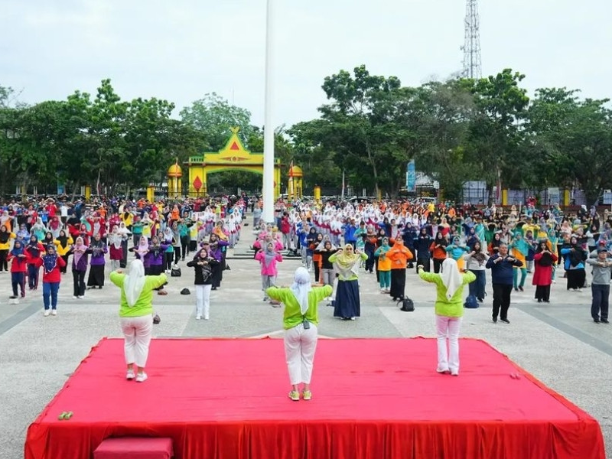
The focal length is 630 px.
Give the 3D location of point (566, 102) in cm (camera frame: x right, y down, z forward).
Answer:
(2128, -1037, 5298)

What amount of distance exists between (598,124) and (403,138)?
12.8m

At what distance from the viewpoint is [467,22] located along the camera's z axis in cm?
7509

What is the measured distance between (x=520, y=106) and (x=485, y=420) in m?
40.5

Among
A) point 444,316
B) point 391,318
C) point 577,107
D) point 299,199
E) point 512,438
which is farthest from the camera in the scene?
point 577,107

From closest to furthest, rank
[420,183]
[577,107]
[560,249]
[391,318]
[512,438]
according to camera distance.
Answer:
[512,438], [391,318], [560,249], [577,107], [420,183]

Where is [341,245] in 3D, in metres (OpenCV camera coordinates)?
(1.17, 0.52, 20.99)

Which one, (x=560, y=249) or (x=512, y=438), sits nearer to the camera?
(x=512, y=438)

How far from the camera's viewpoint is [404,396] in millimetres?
6925

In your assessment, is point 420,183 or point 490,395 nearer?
point 490,395

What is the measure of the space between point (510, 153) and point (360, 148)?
10098mm

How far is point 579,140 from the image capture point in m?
43.3

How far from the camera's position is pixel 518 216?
26.0 metres

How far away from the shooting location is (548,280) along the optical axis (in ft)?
48.8

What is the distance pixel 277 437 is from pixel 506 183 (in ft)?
150

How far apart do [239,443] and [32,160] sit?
37356 mm

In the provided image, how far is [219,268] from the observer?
15.5 metres

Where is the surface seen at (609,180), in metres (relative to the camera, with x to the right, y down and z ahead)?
(20.90, -3.36, 44.88)

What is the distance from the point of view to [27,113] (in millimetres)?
38994

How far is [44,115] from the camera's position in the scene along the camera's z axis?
39.0m

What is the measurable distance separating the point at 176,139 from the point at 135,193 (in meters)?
19.7

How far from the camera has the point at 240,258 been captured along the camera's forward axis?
73.8ft

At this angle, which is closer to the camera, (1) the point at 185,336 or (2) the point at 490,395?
(2) the point at 490,395
